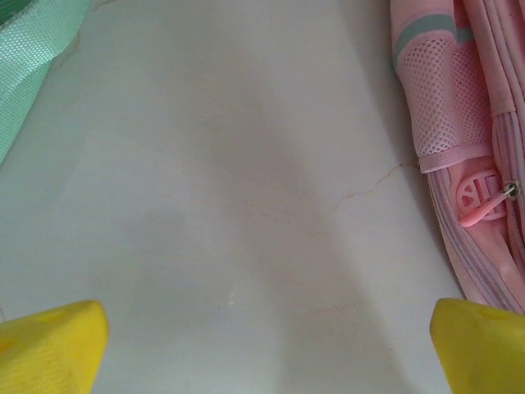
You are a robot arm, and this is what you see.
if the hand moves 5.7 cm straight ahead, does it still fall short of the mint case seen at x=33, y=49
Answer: yes
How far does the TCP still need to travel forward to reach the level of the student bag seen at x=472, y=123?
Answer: 15.4 cm
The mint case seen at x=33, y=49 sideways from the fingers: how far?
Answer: 9.8 cm to the left
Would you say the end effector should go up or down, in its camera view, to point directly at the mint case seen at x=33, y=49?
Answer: up
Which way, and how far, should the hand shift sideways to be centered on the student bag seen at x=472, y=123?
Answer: 14.2 cm to the right
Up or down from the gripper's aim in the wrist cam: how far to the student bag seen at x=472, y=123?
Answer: 2.2 cm up
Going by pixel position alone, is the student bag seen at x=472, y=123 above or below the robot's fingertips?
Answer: above
